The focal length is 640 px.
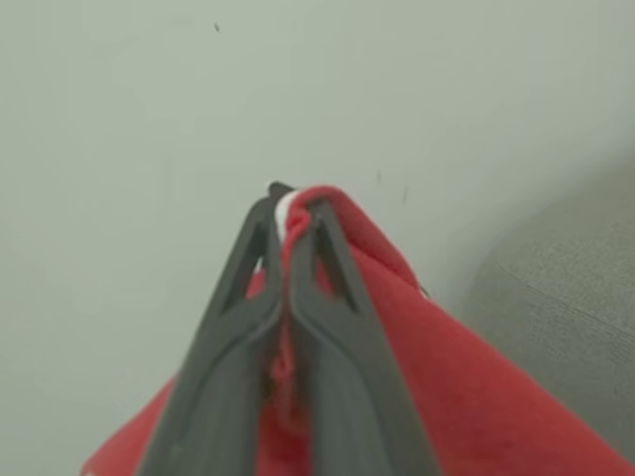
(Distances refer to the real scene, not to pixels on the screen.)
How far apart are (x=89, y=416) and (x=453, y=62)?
0.544 meters

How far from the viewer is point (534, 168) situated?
2.806 ft

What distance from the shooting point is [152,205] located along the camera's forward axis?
1.892 ft

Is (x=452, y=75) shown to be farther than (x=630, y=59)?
No

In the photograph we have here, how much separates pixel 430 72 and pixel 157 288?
0.381 metres

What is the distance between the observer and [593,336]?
21.61 inches

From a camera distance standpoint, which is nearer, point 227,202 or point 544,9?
point 227,202

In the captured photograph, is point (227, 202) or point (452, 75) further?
point (452, 75)

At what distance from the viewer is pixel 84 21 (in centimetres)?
49.6

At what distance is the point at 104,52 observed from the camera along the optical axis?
512 mm

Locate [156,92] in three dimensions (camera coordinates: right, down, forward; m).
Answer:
(-0.142, -0.130, 0.546)

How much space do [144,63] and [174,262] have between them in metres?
0.190

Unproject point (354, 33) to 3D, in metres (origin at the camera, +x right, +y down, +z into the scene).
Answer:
(0.039, -0.212, 0.639)

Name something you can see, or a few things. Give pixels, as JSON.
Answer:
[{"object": "cloth", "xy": [490, 471]}]

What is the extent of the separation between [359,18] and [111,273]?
35.4 cm

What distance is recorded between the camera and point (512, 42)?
0.764 m

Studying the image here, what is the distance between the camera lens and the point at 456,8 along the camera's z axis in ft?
2.299

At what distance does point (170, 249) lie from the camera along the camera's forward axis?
0.600m
